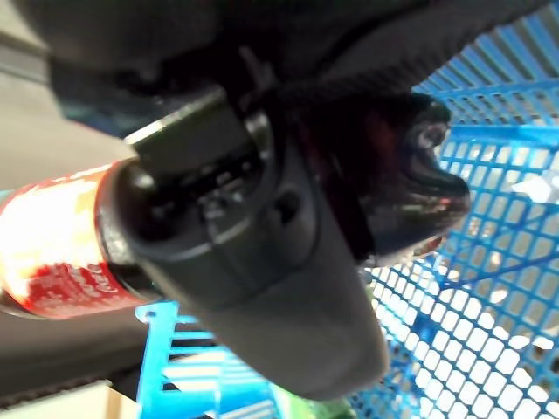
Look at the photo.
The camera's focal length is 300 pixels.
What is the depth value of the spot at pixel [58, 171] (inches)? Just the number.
23.8
